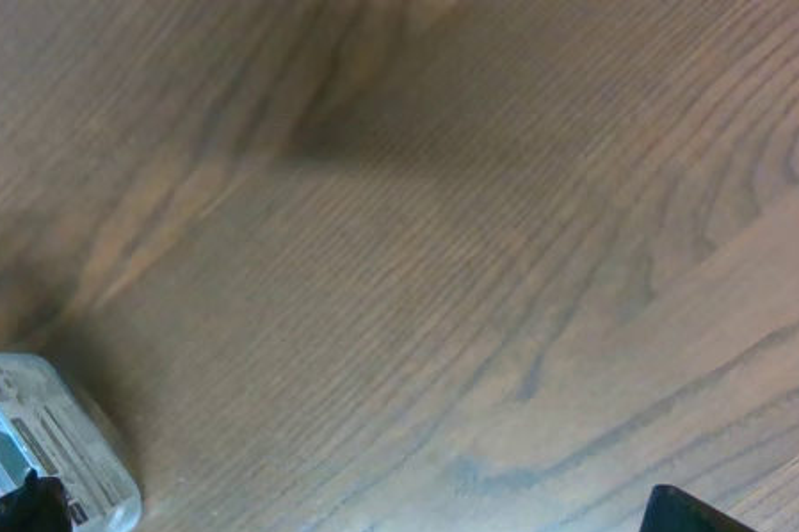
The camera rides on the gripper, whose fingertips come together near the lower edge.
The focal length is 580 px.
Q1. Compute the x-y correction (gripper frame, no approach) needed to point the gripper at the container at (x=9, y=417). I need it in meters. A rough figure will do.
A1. left 0.15, down 0.07

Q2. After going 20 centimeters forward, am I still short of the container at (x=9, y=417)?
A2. no

